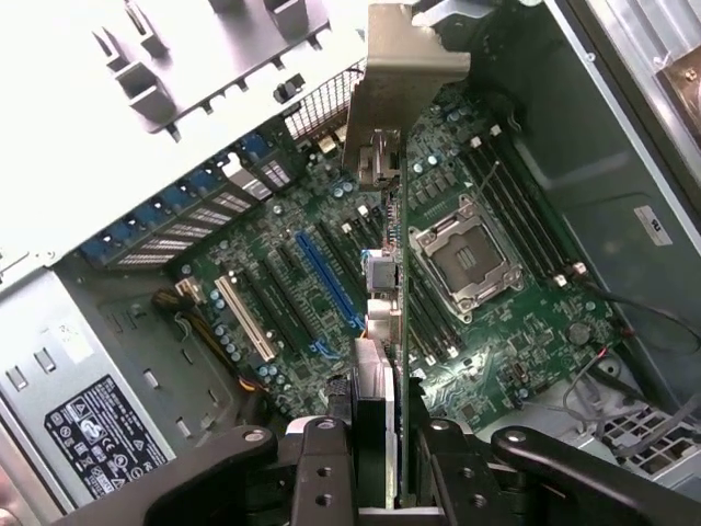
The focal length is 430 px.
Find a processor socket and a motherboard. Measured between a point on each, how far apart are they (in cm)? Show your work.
Processor socket: at (471, 267), depth ≈ 39.0 cm
Motherboard: at (502, 326), depth ≈ 39.3 cm
Offset in the image plane ≈ 6.1 cm
Depth offset = 39.3 − 39.0 = 0.3 cm
Distance = √(offset in the image plane² + depth offset²) = √(6.1² + 0.3²) = 6.1 cm
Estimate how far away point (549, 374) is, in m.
0.395
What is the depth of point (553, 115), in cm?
31.1
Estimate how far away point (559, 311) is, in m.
0.393
